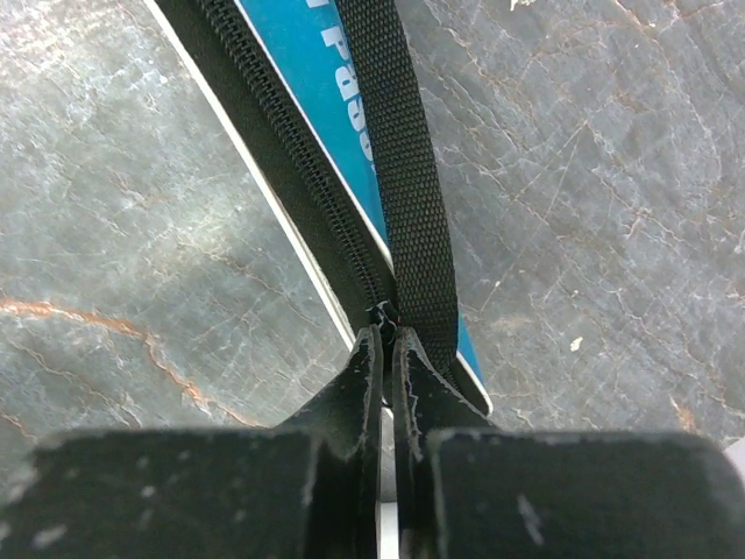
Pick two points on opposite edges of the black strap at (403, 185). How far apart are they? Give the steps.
True size: about 1.7 cm
Edge pixels: (379, 190), (438, 179)
Size in pixels = sqrt((438 - 379)^2 + (190 - 179)^2) = 60 px
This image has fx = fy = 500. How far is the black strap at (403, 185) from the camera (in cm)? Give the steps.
Depth = focal length * true size / size in pixels = 500 * 1.7 / 60 = 14.2 cm
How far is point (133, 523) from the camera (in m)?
0.031
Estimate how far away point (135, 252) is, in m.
0.251
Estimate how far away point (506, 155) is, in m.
0.284
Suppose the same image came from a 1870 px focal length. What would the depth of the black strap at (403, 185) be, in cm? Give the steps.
Depth = focal length * true size / size in pixels = 1870 * 1.7 / 60 = 53.0 cm
